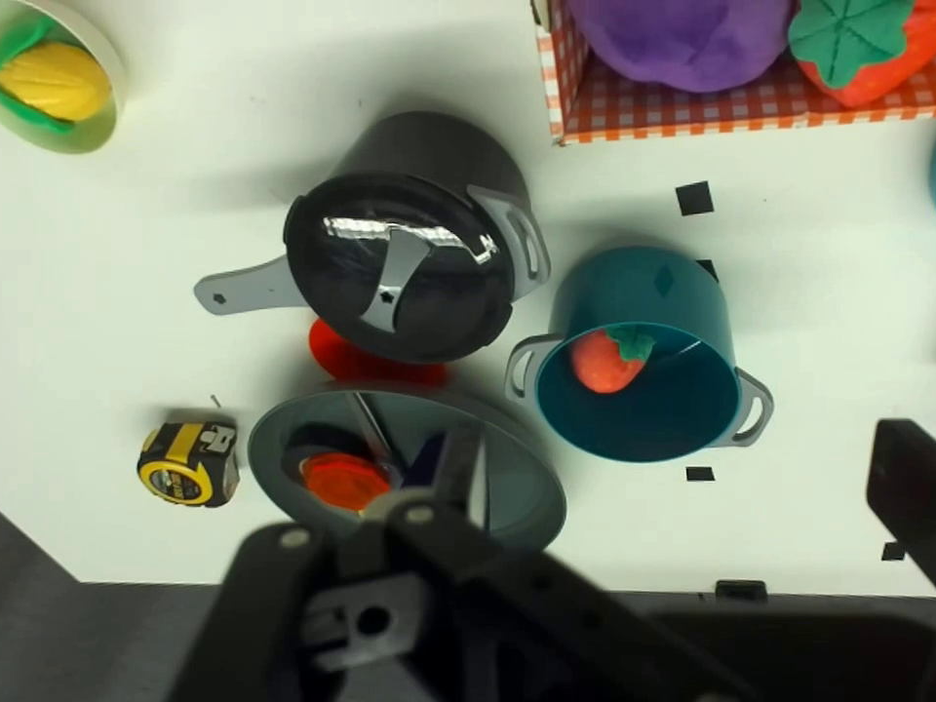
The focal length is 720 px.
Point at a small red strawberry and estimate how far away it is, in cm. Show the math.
Position in the image: (602, 365)
Endpoints: (569, 361), (647, 361)
Apparent size = 647 - 569 = 78 px
Actual size ≈ 4.7 cm
Distance = focal length · actual size / apparent size = 720 · 4.7 / 78 = 43.4 cm
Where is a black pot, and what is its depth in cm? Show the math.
Position in the image: (439, 147)
Endpoints: (317, 187), (468, 354)
Apparent size = √((468 - 317)² + (354 - 187)²) = 225 px
Actual size ≈ 11.0 cm
Distance = focal length · actual size / apparent size = 720 · 11.0 / 225 = 35.2 cm
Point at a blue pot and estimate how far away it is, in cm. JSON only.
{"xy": [641, 292], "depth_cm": 38.2}
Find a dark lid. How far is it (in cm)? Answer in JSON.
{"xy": [442, 292], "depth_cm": 34.6}
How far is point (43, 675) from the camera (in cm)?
145.4
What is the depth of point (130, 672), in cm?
150.2
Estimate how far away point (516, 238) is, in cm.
33.4
